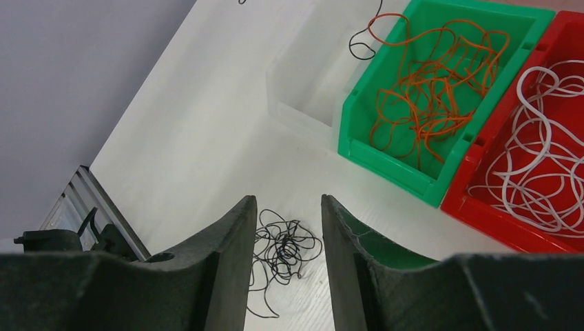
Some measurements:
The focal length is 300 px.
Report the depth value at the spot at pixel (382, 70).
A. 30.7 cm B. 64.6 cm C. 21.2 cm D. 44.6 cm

A

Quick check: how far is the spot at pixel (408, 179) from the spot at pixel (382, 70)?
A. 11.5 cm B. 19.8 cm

A

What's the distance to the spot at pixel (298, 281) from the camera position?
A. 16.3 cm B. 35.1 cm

B

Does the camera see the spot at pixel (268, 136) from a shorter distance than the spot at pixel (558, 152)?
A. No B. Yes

A

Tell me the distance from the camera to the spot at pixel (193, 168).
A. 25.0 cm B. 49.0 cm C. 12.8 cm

B

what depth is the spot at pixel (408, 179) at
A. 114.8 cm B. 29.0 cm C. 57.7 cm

B

